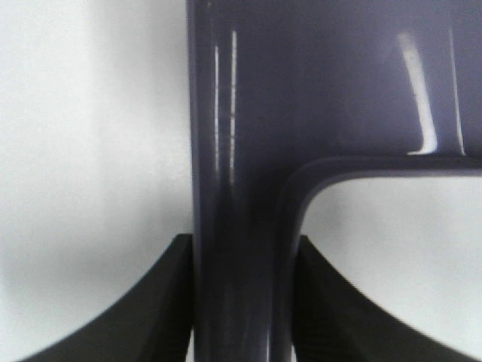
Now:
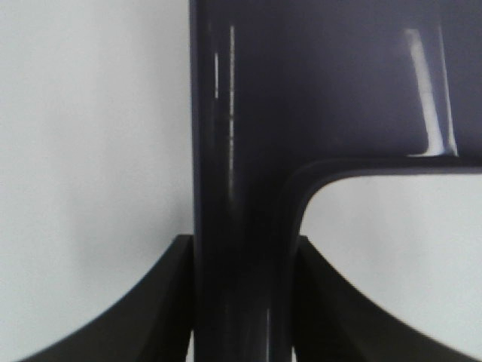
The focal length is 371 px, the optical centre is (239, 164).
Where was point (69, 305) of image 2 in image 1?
[16, 325]
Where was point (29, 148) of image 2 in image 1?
out of view
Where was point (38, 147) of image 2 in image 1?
out of view
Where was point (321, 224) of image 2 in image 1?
[384, 206]
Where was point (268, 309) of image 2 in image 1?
moved
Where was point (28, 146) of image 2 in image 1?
out of view
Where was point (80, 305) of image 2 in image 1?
[32, 325]
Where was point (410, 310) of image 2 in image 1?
out of view
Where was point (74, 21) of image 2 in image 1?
out of view
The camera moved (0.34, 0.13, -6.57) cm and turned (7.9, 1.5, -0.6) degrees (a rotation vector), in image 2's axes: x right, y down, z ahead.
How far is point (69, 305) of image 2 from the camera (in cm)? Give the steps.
Match in image 1: (16, 325)
Lens distortion: small
Without the rotation = (16, 325) rotated by (-7.9, -1.5, 0.6) degrees = (-17, 391)
Parallax in x = -17 - 69 = -86 px
Pixels from centre = -17 - 239 = -256 px
Depth = (focal length * move right - pixels from centre * move ahead) / parallax = (371 * 0.34 - (-256) * (-6.57)) / (-86) = (126.14 - 1681.92) / (-86) = -1555.78 / (-86) = 18.1 cm
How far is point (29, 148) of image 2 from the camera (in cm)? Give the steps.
Match in image 1: out of view, so can't triangulate
Depth by eye ~ 17.8 cm
